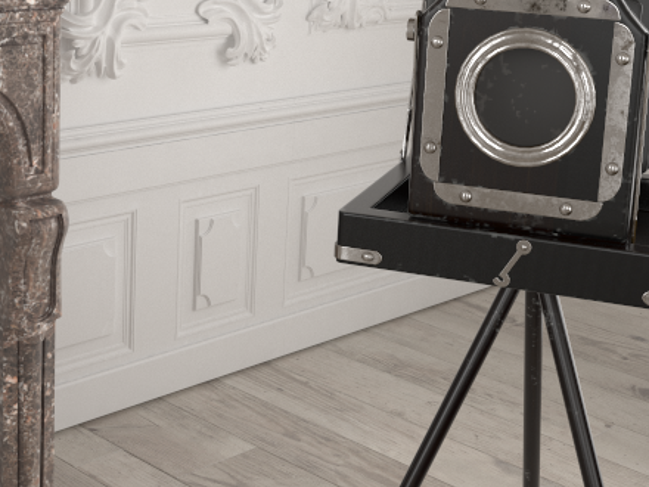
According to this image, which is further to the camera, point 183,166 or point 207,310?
point 207,310

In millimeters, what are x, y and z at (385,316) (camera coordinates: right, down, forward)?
(204, 241, 4411)

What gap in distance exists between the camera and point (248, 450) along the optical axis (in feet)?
11.3

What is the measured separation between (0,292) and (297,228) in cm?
142

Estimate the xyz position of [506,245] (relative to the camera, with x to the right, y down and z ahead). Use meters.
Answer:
(0.25, 0.00, 1.83)

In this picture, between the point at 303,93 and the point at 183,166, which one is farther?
the point at 303,93

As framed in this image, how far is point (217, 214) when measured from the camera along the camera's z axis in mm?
3742

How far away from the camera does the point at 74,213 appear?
132 inches

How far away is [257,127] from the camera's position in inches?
148

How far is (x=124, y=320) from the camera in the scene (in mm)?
3581

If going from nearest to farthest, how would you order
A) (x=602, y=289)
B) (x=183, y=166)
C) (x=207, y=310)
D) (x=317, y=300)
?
1. (x=602, y=289)
2. (x=183, y=166)
3. (x=207, y=310)
4. (x=317, y=300)

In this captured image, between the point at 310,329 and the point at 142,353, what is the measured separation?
26.6 inches

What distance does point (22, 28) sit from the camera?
101 inches

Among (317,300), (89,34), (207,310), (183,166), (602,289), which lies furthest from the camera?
(317,300)

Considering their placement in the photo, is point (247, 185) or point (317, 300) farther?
point (317, 300)

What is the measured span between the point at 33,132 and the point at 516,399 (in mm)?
1819

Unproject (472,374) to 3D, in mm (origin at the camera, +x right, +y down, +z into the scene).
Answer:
(233, 204, 2092)

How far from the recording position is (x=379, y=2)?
4005mm

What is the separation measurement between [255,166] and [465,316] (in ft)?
3.67

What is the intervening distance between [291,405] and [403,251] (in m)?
1.92

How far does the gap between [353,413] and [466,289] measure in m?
1.15

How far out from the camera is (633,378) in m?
4.08

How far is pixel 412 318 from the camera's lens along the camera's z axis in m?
4.49
